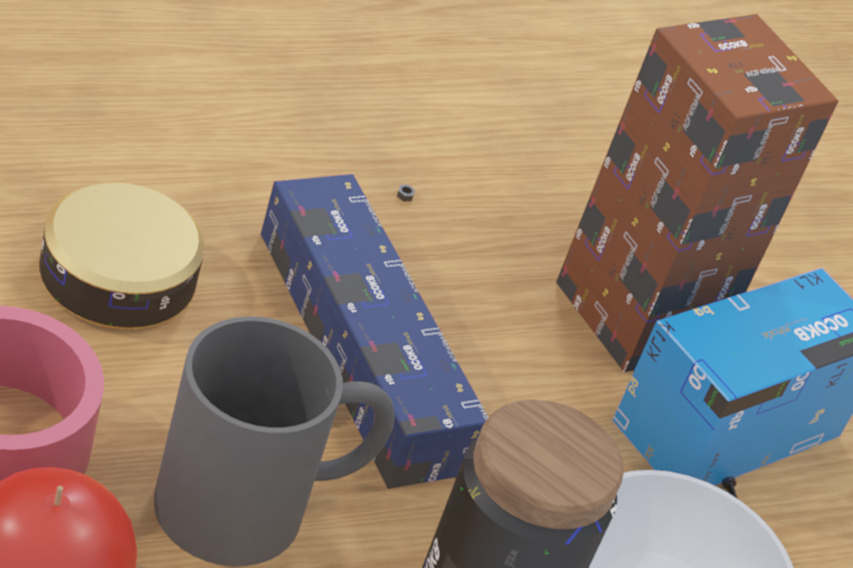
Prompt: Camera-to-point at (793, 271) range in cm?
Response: 123.9 centimetres.

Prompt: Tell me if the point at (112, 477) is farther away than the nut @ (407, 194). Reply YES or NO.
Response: NO.

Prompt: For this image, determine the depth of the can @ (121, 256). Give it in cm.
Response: 105.3 centimetres.

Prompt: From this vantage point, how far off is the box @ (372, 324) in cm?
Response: 105.2 centimetres.

